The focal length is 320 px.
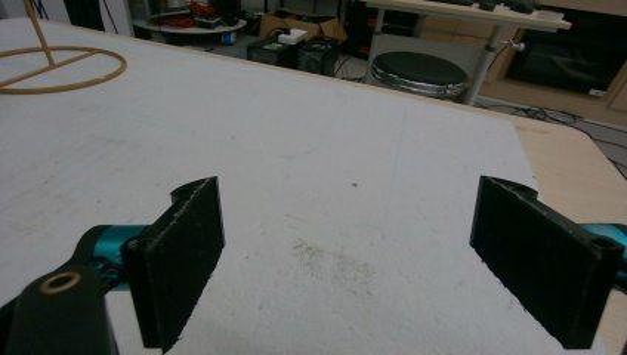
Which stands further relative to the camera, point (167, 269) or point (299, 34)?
point (299, 34)

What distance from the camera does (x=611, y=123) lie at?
7.011ft

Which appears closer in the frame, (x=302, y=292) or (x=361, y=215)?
(x=302, y=292)

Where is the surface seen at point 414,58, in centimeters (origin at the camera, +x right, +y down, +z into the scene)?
(36.6, -42.7, 115.4)

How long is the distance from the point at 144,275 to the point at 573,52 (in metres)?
2.707

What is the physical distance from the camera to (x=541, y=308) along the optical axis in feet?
0.250

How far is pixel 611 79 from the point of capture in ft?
6.739

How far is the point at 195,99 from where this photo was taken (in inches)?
13.78

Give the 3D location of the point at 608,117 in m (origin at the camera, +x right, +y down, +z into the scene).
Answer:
(1.971, -0.397, 2.131)

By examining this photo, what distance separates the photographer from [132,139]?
0.904 feet

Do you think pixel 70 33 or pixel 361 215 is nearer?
pixel 361 215

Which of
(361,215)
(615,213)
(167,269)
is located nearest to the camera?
(167,269)

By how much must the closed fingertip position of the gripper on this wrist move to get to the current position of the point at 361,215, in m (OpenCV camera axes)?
(0.026, 0.020, 0.116)

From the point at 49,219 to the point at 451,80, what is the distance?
105.3 centimetres

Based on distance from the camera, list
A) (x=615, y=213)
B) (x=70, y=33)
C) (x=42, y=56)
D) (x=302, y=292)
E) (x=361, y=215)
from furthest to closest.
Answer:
(x=70, y=33) → (x=42, y=56) → (x=615, y=213) → (x=361, y=215) → (x=302, y=292)

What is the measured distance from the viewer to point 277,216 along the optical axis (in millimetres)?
218

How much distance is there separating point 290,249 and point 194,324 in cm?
6.7

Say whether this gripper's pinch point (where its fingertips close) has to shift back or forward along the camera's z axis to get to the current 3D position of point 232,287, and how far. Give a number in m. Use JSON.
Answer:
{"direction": "forward", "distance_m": 0.060}

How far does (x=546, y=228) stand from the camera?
0.073 m

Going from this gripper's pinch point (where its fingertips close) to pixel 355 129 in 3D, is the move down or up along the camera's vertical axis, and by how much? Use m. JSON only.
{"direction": "up", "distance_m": 0.056}

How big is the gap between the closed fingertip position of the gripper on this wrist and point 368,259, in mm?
98

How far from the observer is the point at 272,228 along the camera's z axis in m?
0.210

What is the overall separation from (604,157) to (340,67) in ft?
7.133

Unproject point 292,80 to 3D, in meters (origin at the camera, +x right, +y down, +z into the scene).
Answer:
(-0.028, -0.128, 0.428)

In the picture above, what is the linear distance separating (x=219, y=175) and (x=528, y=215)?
0.211m

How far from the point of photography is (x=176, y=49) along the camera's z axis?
0.489 meters

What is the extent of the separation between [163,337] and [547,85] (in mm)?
2722
